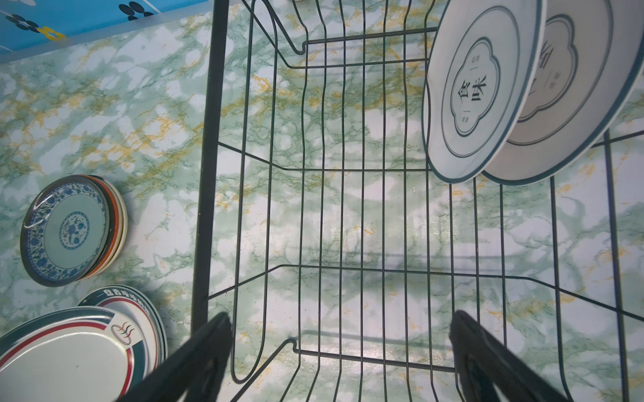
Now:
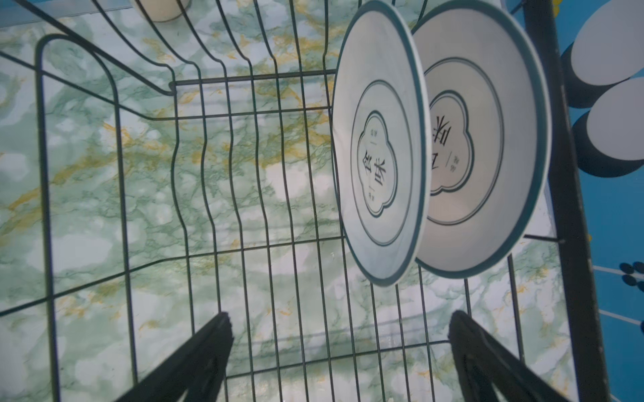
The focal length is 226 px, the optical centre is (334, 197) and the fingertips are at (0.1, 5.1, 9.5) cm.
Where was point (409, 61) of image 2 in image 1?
out of view
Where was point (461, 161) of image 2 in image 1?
[562, 75]
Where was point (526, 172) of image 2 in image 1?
[626, 67]
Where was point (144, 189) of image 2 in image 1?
[274, 123]
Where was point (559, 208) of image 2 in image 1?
out of view
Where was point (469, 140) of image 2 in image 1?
[574, 52]
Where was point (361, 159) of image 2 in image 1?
[456, 91]
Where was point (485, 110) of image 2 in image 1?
[595, 20]
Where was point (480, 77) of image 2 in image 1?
out of view
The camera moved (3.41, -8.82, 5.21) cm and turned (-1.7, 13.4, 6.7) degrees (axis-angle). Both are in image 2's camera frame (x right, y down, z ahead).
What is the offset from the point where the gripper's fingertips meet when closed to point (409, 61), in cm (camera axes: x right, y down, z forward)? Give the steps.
In image 1: out of view, so can't triangulate
Estimated depth ≈ 10.3 cm
Right of the camera ≈ 3.4 cm
Down from the camera ≈ -5.8 cm
Offset = (right, down, depth) - fingertips = (3.4, -5.8, 10.3) - (0.1, 5.1, 9.5) = (3.3, -10.9, 0.8) cm
Is that point where the fingertips would close? no
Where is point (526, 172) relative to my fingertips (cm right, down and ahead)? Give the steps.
In image 1: (626, 67)
Lens distortion: small
Without the rotation = (626, 67) rotated by (1.7, -13.4, -6.7) degrees = (507, 62)
Disparity in y = 62 - 172 = -110 px
Pixels from centre = 62 - 197 = -135 px
Depth = (focal length * move down - pixels from centre * move ahead) / disparity = (226 * (-8.82) - (-135) * 5.21) / (-110) = (-1993.32 - (-703.35)) / (-110) = -1289.97 / (-110) = 11.7 cm
Right of the camera = (x - centre x) * depth / focal length = (526 - 334) * 11.7 / 226 = 9.9 cm
Down from the camera = (y - centre y) * depth / focal length = (172 - 197) * 11.7 / 226 = -1.3 cm
Offset = (right, down, depth) - fingertips = (9.9, -1.3, 11.7) - (0.1, 5.1, 9.5) = (9.8, -6.4, 2.2) cm
Is that point where the fingertips would close? no
